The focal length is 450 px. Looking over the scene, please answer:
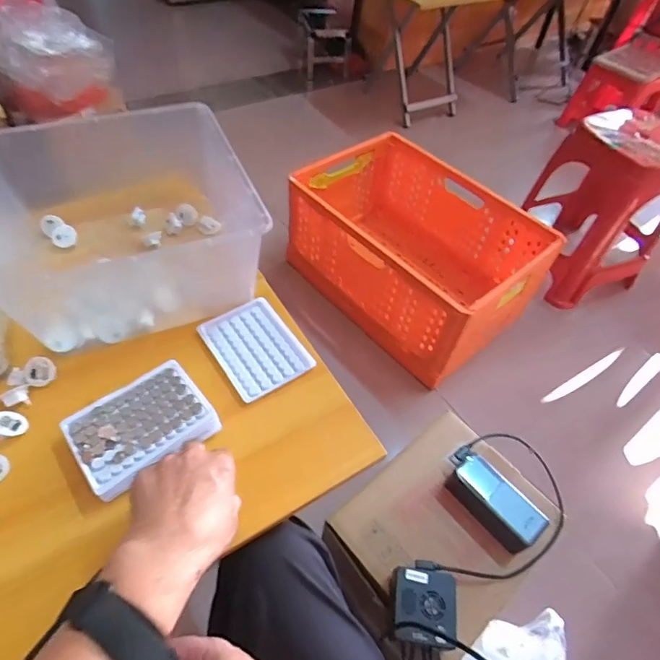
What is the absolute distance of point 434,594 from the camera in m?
0.534

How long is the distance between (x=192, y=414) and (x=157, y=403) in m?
0.041

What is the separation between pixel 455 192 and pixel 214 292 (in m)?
0.775

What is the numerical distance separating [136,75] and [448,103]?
1661 mm

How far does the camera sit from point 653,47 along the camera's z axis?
163.8cm

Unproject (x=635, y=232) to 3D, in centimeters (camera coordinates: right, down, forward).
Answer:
(77.2, -24.8, 114.0)

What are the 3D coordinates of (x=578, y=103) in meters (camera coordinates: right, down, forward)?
(0.933, -0.852, 1.695)

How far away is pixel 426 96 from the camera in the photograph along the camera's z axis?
1.734 meters

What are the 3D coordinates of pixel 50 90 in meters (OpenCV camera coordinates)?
(-0.682, -0.584, 1.099)

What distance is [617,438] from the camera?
39.42 inches

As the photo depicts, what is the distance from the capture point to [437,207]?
120.4 cm

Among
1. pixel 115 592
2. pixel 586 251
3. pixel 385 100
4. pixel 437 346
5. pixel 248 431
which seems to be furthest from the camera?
pixel 385 100

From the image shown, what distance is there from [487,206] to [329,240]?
0.394 metres

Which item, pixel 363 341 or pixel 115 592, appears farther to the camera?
pixel 363 341

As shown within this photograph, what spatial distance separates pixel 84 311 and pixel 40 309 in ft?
0.160

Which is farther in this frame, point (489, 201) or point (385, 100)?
point (385, 100)

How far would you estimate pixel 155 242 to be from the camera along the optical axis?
2.115ft

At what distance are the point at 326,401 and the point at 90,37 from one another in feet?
3.592

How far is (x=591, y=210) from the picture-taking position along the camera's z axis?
3.905 feet

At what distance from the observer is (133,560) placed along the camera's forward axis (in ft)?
0.990

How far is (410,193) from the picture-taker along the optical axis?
1259mm

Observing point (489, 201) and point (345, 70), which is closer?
point (489, 201)

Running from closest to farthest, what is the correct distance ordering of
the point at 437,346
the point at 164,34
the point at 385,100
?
1. the point at 437,346
2. the point at 385,100
3. the point at 164,34
